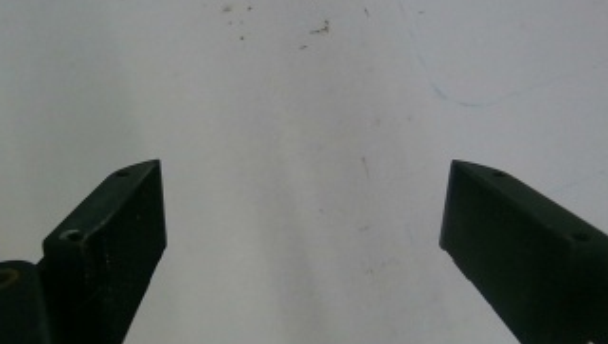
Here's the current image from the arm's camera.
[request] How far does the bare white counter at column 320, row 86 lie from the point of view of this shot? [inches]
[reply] approx. 10.8 in
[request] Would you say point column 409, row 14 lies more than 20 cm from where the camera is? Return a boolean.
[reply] true
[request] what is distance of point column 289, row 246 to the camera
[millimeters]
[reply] approx. 263 mm
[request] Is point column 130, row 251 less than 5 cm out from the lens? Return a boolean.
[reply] false
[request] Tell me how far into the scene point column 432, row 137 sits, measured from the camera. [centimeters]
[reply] approx. 28.5 cm
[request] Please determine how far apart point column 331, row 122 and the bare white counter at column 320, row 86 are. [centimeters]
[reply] approx. 2.5 cm
